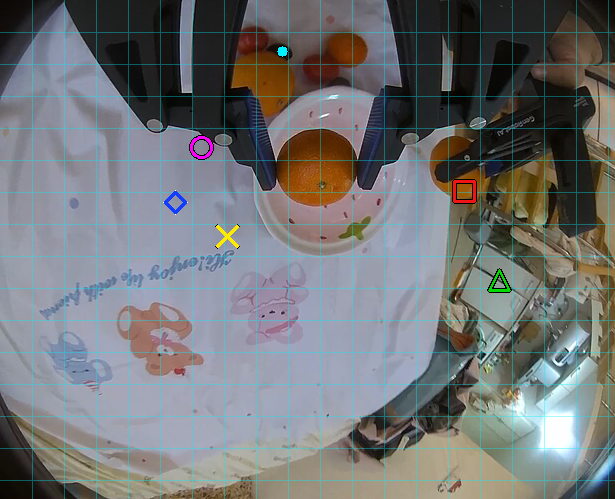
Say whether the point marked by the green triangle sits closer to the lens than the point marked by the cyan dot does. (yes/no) no
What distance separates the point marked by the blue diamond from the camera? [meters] 0.188 metres
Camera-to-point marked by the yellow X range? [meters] 0.232 metres
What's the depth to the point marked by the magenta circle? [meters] 0.180 metres
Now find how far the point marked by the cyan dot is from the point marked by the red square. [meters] 0.217 metres
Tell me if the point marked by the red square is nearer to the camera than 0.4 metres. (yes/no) yes
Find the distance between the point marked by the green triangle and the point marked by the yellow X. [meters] 2.590 metres
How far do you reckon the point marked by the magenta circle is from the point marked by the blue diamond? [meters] 0.055 metres
